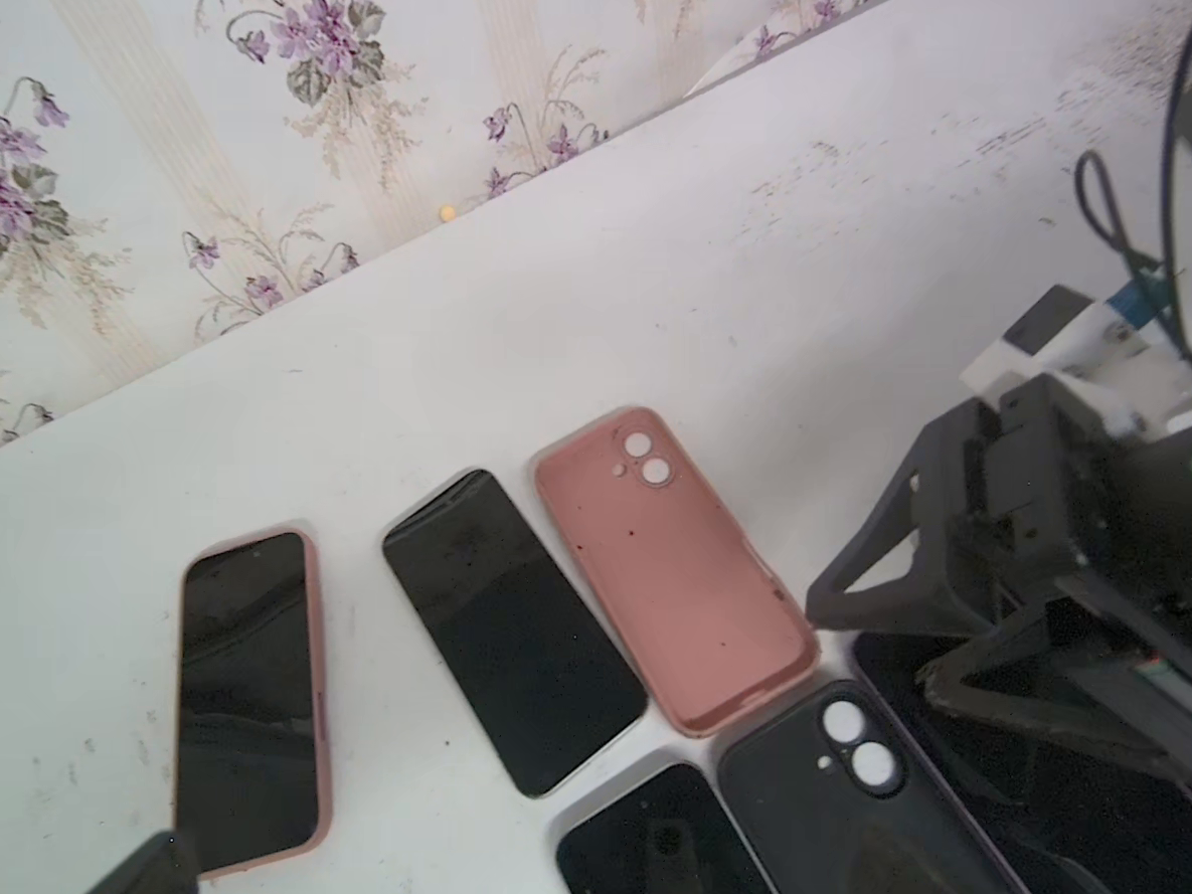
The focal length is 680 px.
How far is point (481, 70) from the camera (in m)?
0.451
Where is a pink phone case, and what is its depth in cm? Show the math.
Pixel: (710, 624)
Endpoints: (581, 430), (760, 705)
Span in pixels = √((760 − 581)² + (705 − 430)²) = 328 px
Real span ≈ 15.5 cm
Depth = focal length × real span / span in pixels = 680 × 15.5 / 328 = 32.1 cm
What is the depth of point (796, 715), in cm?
28.7
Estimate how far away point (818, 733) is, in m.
0.282
